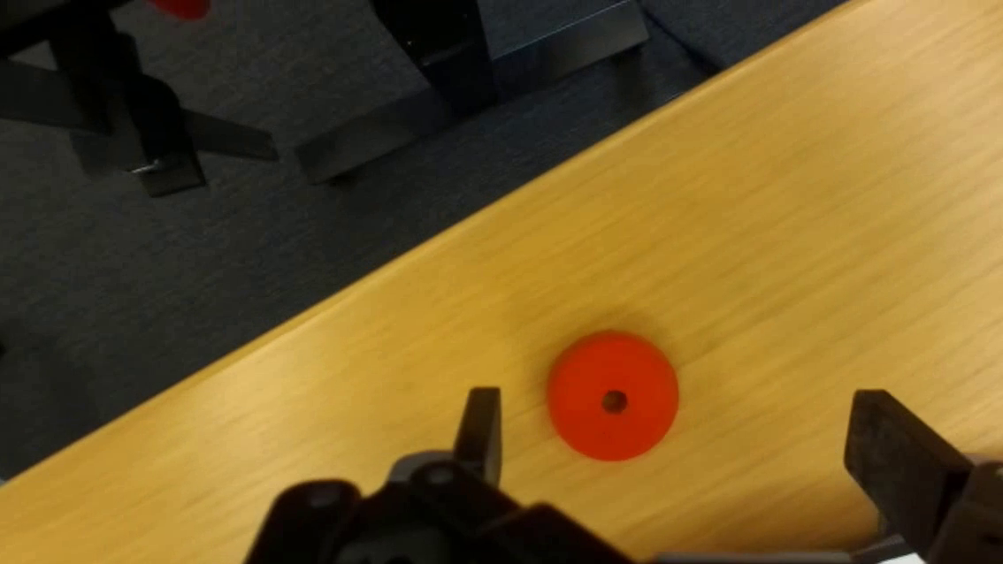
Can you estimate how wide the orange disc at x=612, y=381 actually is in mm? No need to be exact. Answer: 36 mm
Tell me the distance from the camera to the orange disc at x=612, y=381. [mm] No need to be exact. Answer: 179 mm
